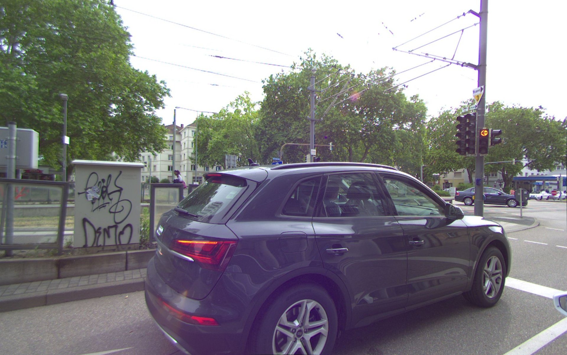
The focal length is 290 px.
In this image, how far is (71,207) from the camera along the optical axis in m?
3.89

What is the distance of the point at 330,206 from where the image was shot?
361 cm

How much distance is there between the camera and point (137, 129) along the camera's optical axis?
30519mm

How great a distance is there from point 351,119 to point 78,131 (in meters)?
28.0

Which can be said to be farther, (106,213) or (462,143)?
(462,143)

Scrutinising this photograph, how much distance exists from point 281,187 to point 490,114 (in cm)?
7287

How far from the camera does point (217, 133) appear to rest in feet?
197

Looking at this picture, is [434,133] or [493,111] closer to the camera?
[493,111]

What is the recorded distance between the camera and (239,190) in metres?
2.20

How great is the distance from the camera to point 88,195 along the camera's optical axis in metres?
3.98

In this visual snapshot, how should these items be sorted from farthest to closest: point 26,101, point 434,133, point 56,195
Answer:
point 434,133 > point 26,101 > point 56,195

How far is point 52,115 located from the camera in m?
22.3

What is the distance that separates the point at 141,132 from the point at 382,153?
1499 inches

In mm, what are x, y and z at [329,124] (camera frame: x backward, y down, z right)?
(-36244, -6611, 5463)

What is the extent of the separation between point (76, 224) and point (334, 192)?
3472mm

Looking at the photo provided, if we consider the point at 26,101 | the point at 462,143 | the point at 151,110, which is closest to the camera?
the point at 462,143

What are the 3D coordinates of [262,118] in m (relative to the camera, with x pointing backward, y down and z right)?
(-45.07, -9.14, -3.59)

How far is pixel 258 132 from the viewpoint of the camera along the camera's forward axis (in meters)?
44.9

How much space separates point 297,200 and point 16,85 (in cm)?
2568

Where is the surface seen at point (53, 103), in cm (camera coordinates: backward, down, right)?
(-2291, -571, -1830)

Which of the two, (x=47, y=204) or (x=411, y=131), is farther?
(x=411, y=131)

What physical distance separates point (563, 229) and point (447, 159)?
231 ft

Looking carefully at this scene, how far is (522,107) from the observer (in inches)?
2271
